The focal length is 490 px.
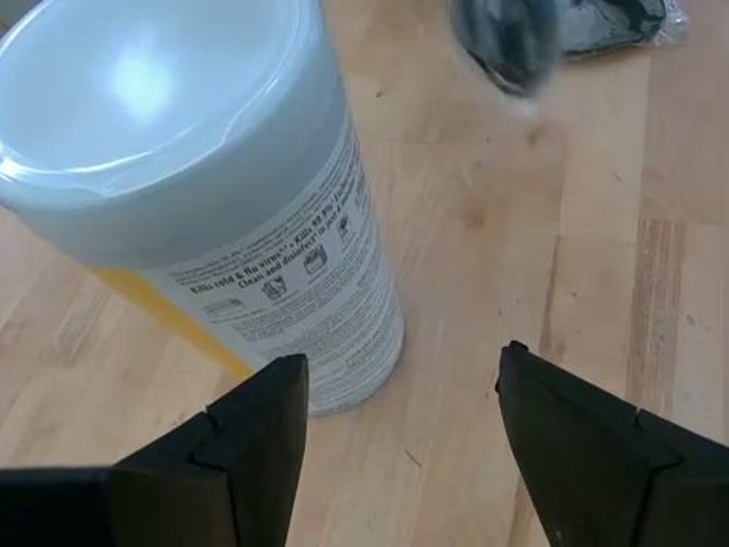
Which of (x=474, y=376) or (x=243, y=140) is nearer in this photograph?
(x=243, y=140)

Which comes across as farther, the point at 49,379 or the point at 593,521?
the point at 49,379

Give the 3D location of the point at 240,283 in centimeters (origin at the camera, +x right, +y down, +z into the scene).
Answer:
(-3.8, 0.3, 14.9)

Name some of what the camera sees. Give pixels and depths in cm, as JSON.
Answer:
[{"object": "cylinder", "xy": [183, 198], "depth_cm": 11.8}]

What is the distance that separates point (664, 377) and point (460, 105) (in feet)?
0.779

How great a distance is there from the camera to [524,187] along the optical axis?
33.8 cm

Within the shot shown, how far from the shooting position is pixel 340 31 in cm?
45.5

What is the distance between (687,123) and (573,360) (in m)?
0.194

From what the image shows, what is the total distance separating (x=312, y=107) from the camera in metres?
0.128

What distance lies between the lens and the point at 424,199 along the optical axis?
34.8 cm

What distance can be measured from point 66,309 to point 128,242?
285 millimetres

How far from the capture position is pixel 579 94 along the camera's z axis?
368mm

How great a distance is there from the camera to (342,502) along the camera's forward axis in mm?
263

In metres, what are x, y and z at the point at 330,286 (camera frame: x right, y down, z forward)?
(-0.013, 0.005, 0.178)

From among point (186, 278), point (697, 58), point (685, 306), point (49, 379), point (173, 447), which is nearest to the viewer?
point (173, 447)

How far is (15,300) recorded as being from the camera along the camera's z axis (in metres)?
0.370

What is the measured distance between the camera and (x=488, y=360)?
11.27 inches

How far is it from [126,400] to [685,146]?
40.6 centimetres
